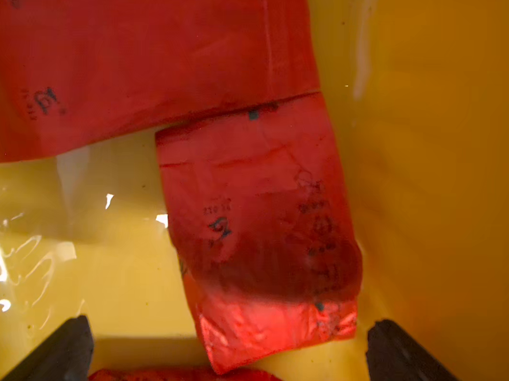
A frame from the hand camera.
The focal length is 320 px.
Would shoving the red bag at (131,20) rightward bring it closer to the middle of the picture?
[A] no
[B] yes
[B] yes
With the camera held level facing south, which way from centre lies the red bag at (131,20), west or east?
[A] east
[B] west
[A] east
